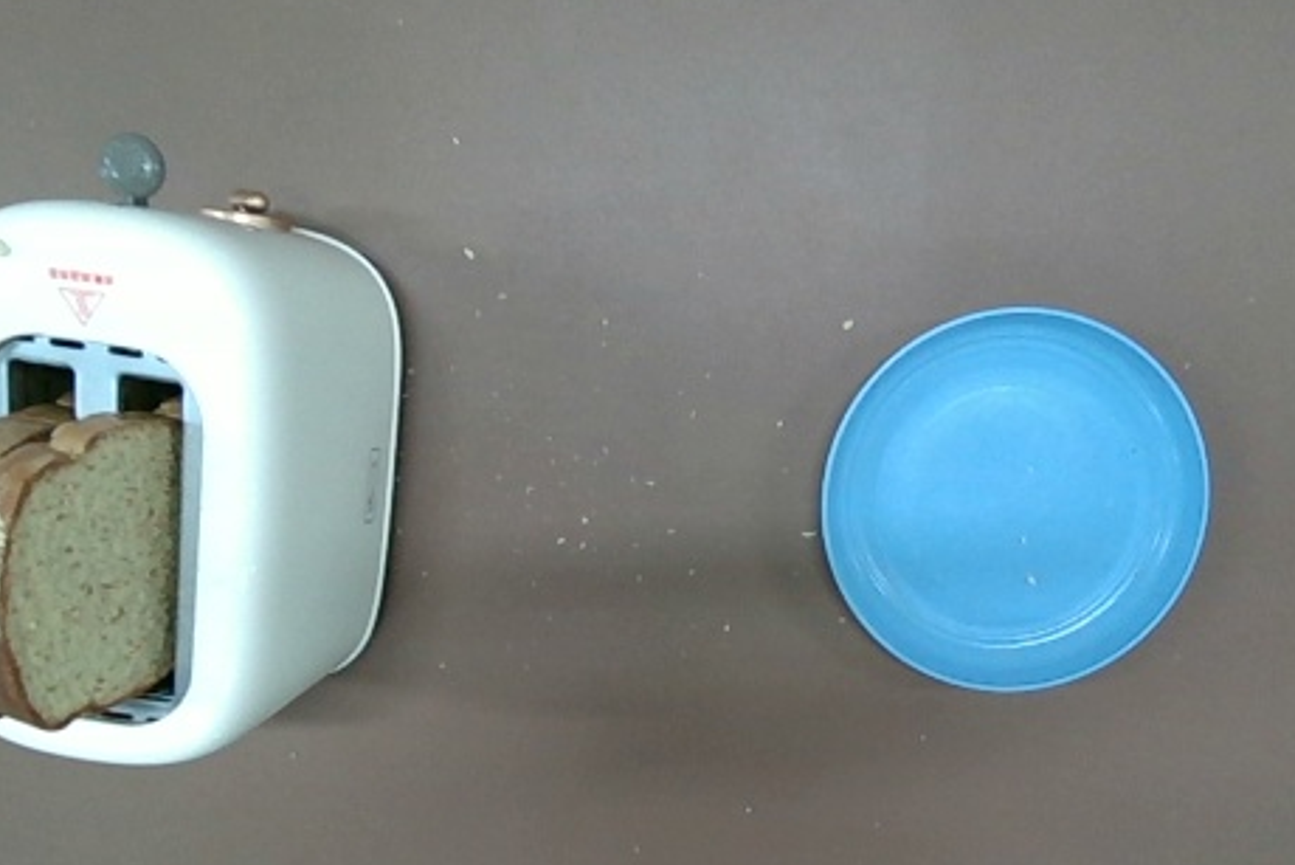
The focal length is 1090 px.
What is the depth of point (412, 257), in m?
0.556
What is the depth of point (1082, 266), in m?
0.557
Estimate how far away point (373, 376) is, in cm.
52.3
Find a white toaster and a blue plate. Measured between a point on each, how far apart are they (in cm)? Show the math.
White toaster: pixel (291, 469), depth: about 44.7 cm
Blue plate: pixel (1014, 497), depth: about 57.6 cm
Gap across the image: about 32.7 cm
Depth gap = 57.6 - 44.7 = 12.9 cm
Distance = sqrt(gap across the image^2 + depth gap^2) = sqrt(32.7^2 + 12.9^2) = 35.2 cm
